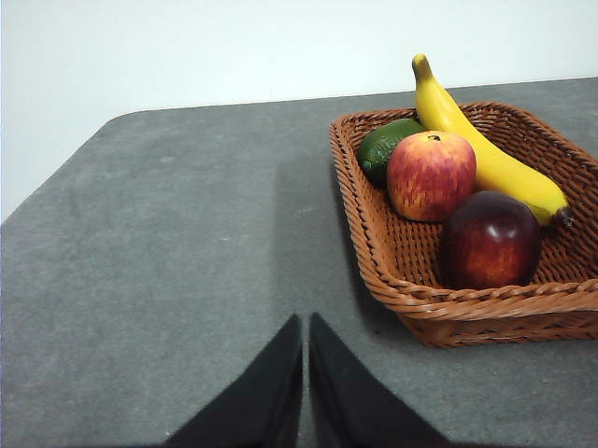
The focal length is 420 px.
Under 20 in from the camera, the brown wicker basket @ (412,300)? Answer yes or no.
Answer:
Yes
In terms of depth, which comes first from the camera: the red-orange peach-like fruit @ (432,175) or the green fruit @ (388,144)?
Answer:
The red-orange peach-like fruit.
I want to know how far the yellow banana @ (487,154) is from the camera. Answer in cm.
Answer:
The camera is 36.5 cm from the yellow banana @ (487,154).
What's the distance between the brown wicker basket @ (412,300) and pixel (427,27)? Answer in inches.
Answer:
Looks like 22.2 in.
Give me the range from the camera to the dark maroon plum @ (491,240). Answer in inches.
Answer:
Estimated at 9.9 in.
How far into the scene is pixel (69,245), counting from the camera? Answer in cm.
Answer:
About 37.6 cm from the camera.
